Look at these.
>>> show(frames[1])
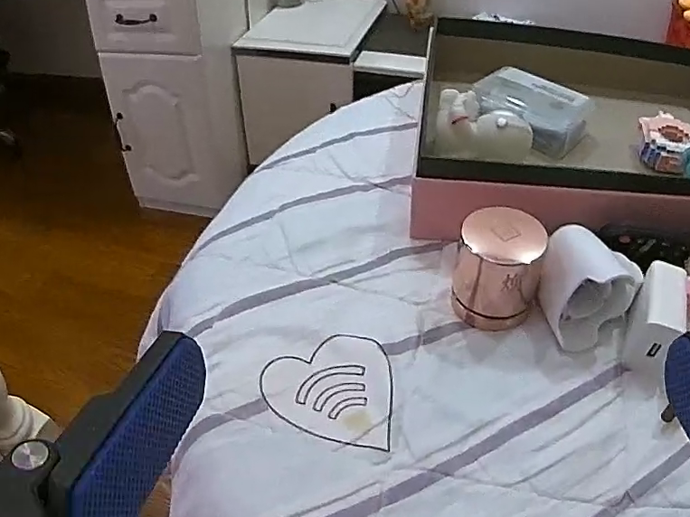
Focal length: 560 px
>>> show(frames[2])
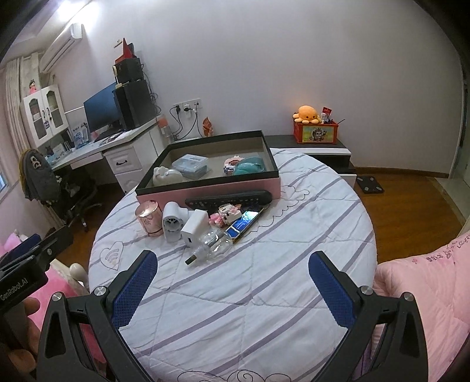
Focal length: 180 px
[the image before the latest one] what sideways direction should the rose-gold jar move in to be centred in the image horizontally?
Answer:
left
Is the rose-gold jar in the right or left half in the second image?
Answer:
left
